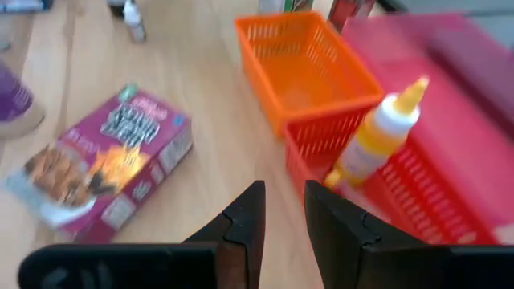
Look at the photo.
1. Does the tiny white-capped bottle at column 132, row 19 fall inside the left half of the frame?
Yes.
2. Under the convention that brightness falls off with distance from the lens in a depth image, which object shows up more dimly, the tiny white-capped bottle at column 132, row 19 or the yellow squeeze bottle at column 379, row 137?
The tiny white-capped bottle.
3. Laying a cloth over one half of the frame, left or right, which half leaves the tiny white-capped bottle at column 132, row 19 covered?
Left.
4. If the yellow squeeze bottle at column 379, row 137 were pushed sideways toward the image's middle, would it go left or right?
Left.
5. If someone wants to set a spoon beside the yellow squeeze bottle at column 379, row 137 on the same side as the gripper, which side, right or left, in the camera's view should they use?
Left.
